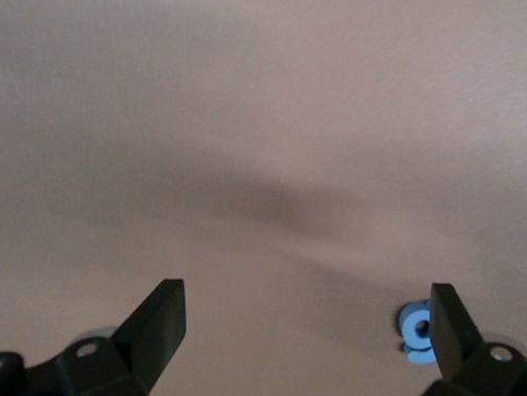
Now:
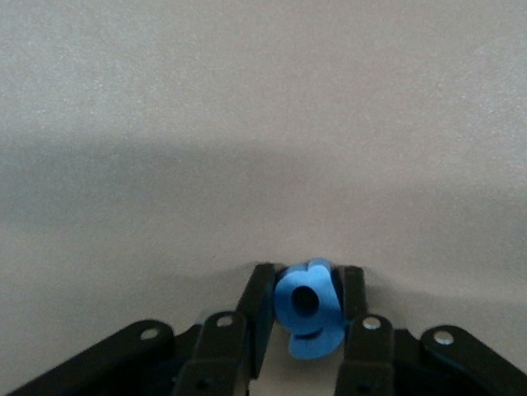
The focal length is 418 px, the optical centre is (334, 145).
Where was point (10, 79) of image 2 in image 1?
[255, 128]
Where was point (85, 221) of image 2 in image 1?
[284, 241]
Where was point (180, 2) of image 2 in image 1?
[396, 107]
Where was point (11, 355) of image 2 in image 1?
[211, 313]
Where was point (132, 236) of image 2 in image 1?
[315, 259]
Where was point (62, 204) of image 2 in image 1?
[271, 226]
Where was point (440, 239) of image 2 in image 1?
[516, 308]
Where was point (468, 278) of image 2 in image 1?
[525, 335]
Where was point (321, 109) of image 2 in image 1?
[470, 208]
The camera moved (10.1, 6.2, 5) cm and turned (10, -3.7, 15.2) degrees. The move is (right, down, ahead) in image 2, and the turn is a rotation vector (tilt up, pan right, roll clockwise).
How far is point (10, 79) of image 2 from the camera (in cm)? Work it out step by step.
In image 1: (255, 128)
Lens distortion: small
Without the rotation = (255, 128) rotated by (-10, 3.7, -15.2) degrees = (290, 218)
Shift in x = 290 - 10 = 280 px
Pixels from centre = 290 - 334 = -44 px
Depth = (focal length * move right - pixels from centre * move ahead) / shift = (418 * 10.1 - (-44) * 5) / 280 = (4221.8 - (-220)) / 280 = 4441.8 / 280 = 15.9 cm
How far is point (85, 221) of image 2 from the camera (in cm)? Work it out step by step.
In image 1: (284, 241)
Lens distortion: small
Without the rotation = (284, 241) rotated by (-10, 3.7, -15.2) degrees = (347, 327)
Shift in x = 347 - 85 = 262 px
Pixels from centre = 347 - 334 = 13 px
Depth = (focal length * move right - pixels from centre * move ahead) / shift = (418 * 10.1 - 13 * 5) / 262 = (4221.8 - 65) / 262 = 4156.8 / 262 = 15.9 cm
